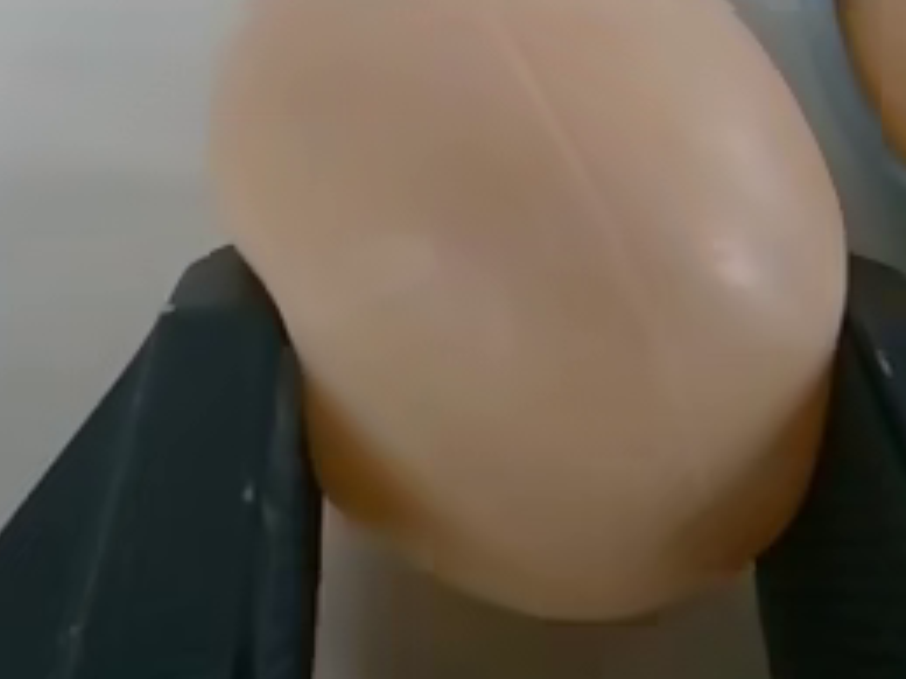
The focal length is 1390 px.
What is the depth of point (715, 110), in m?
0.078
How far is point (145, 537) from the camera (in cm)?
6.5
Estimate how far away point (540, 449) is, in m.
0.073
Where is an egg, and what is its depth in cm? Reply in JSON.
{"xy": [529, 204], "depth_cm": 7.4}
